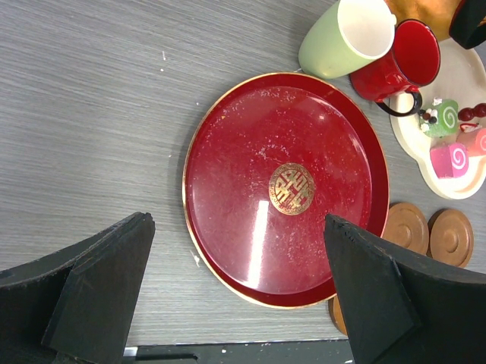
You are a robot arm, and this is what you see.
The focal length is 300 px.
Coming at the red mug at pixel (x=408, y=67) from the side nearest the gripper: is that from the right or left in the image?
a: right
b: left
b
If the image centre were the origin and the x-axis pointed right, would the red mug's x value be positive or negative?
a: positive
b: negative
a
